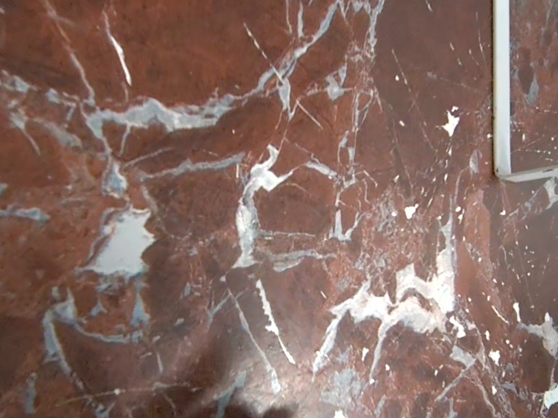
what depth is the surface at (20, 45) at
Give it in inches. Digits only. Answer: 4.1
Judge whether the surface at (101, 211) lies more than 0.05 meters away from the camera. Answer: Yes.
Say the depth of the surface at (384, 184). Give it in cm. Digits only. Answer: 16.3
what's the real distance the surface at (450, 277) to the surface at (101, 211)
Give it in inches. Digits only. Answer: 5.9
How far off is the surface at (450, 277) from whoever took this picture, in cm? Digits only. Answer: 17.8
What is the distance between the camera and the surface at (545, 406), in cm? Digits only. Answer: 20.6
